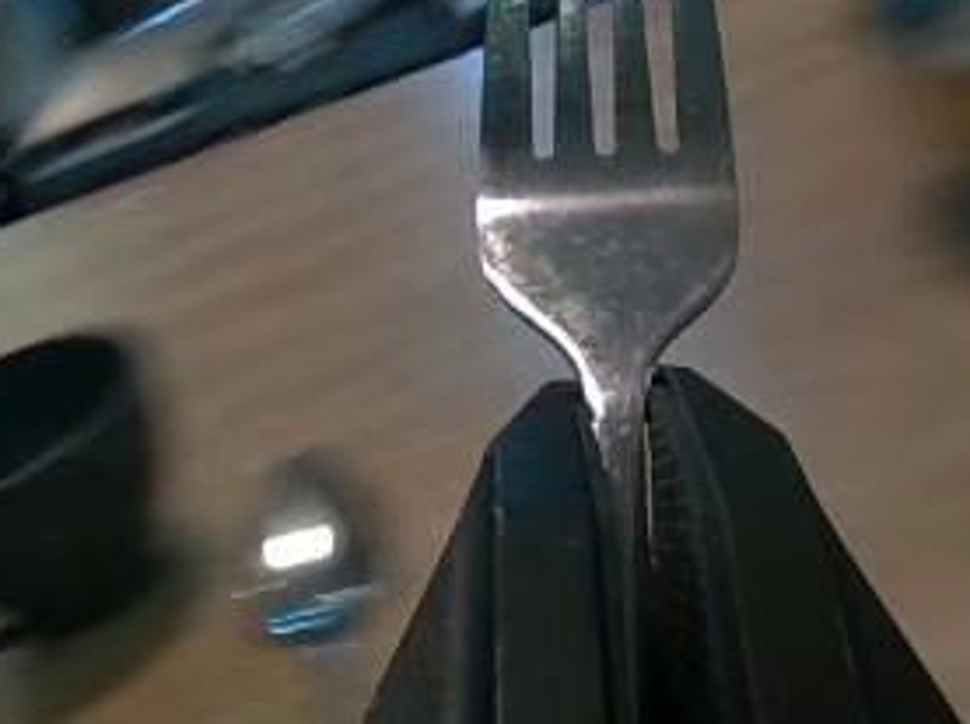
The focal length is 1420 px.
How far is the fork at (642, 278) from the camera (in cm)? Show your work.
Physical span ~ 2.0 cm
Edges: (488, 278), (726, 278)
Span in the image = 726 - 488 = 238 px
Depth = focal length * physical span / span in the image = 1420 * 2.0 / 238 = 11.9 cm
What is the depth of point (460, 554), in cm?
8.5
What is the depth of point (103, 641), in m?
0.38
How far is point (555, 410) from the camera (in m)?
0.10
